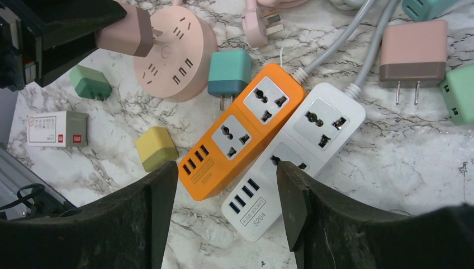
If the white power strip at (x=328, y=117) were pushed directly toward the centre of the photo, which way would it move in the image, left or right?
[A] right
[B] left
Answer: B
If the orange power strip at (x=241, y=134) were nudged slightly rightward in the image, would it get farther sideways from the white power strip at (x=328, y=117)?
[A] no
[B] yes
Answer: A
